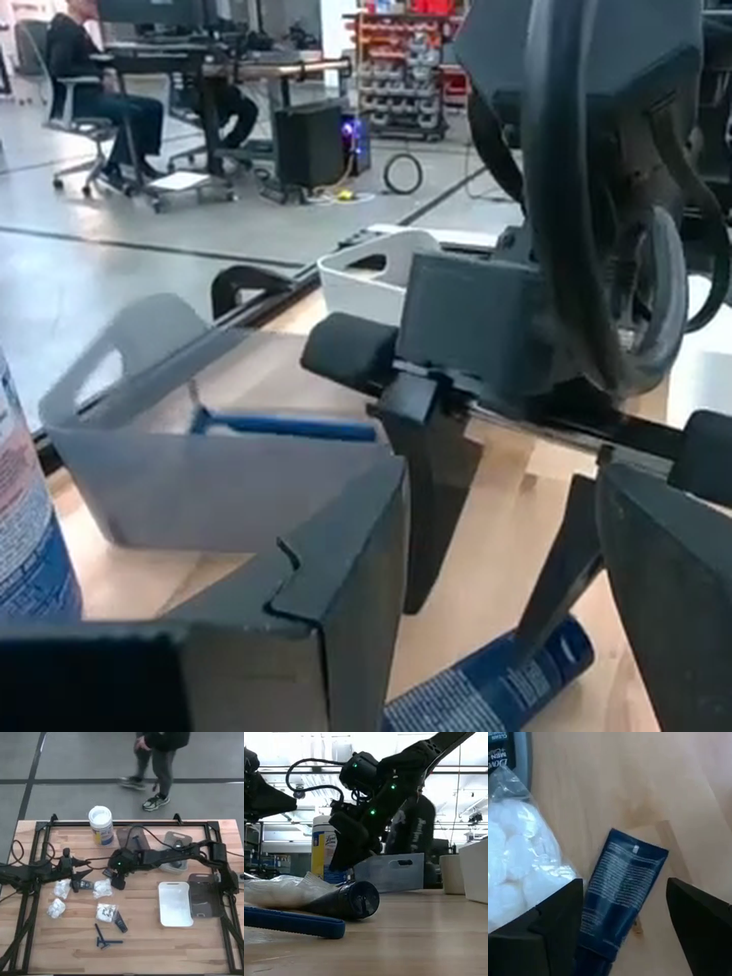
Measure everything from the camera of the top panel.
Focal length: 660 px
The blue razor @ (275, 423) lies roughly 250 mm from the fingertips.
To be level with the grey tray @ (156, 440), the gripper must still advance 187 mm.
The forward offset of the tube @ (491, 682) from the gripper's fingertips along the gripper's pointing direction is 101 mm.
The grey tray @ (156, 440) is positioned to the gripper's left.
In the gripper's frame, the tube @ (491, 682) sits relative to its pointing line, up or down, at 143 mm down.
